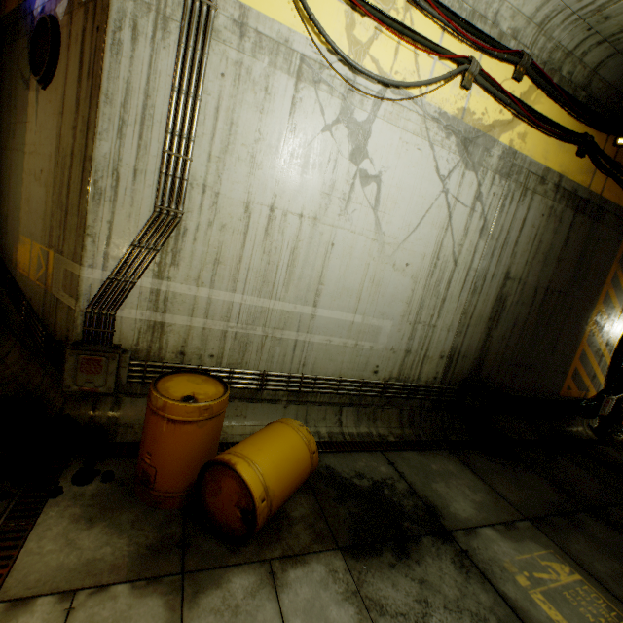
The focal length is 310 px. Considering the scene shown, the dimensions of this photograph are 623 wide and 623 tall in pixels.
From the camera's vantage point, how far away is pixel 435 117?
185 inches

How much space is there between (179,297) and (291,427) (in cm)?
220

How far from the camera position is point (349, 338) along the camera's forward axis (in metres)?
5.16

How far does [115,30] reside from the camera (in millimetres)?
3234

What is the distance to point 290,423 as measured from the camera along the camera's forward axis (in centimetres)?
379

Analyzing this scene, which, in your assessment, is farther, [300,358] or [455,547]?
[300,358]

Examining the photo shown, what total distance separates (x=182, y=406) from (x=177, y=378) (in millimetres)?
578

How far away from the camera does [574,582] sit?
349cm

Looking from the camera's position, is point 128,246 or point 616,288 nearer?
point 128,246

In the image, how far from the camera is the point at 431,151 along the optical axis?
190 inches

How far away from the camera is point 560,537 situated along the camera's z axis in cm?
414

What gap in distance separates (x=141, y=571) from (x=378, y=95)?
5.91 meters

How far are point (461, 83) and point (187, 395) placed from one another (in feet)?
18.7

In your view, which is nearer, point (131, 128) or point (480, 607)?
point (480, 607)

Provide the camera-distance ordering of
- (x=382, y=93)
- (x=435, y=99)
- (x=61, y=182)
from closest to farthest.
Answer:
(x=61, y=182) → (x=382, y=93) → (x=435, y=99)

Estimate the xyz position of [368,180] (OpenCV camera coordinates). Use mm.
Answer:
(838, -1928, 4586)

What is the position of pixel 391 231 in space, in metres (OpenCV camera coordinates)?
(1.27, -1.27, 4.93)

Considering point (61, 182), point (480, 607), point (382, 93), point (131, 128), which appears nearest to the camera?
point (480, 607)

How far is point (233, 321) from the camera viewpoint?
4.42 m

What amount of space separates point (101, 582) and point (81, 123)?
179 inches

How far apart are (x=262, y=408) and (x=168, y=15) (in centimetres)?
502

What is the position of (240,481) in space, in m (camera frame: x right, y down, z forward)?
(-0.65, 1.56, 2.86)

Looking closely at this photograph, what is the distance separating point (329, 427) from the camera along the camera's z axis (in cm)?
527
